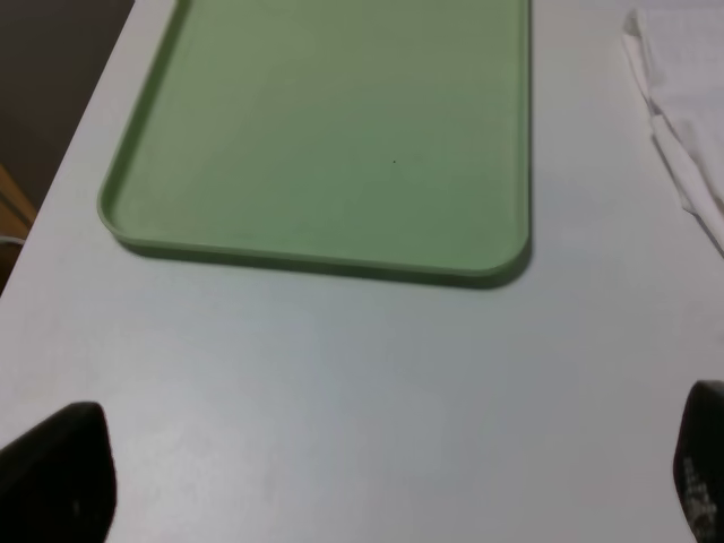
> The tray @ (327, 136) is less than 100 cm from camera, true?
Yes.
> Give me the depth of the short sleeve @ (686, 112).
46.9 cm.
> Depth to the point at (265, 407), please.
36.7 cm.
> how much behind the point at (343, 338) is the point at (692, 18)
13.3 cm.
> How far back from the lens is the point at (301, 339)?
38.8 cm.
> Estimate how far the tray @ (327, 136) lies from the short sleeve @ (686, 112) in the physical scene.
24.2 cm.
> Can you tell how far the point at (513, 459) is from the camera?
35.2 cm.
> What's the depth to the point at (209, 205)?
43.5 cm.
